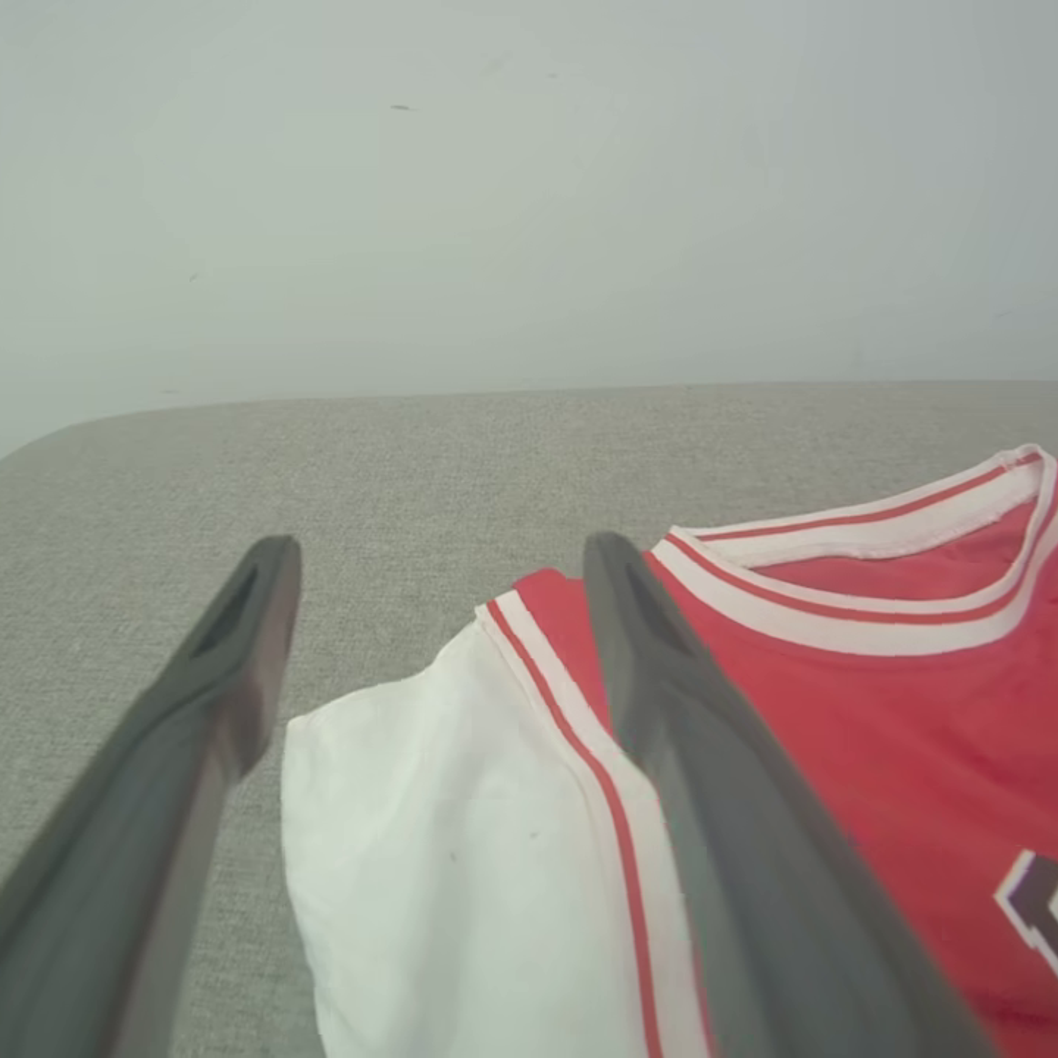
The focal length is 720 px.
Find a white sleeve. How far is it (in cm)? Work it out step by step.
Pixel: (448, 854)
Edges: (290, 892), (594, 830)
Size in pixels = √((594 − 290)² + (892 − 830)²) = 310 px
Actual size ≈ 8.3 cm
Distance = focal length × actual size / size in pixels = 720 × 8.3 / 310 = 19.3 cm
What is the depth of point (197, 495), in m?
0.38
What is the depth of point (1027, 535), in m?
0.25
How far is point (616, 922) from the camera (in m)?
0.18
